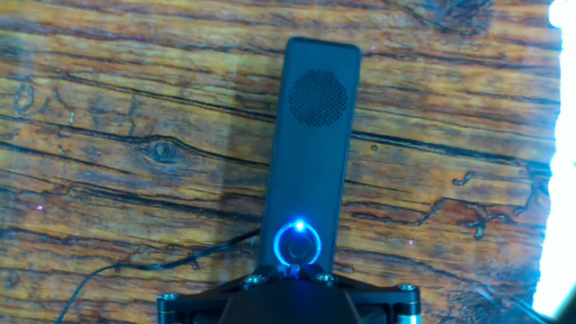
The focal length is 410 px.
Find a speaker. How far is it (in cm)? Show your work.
Position in the image: (320, 72)
Edges: (273, 150), (347, 160)
Apparent size = sqrt((347 - 273)^2 + (160 - 150)^2) = 75 px
True size: about 5.8 cm
Distance from the camera = focal length * true size / apparent size = 410 * 5.8 / 75 = 31.7 cm
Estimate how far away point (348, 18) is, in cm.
36.6
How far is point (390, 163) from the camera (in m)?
0.367
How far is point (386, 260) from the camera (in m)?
0.369
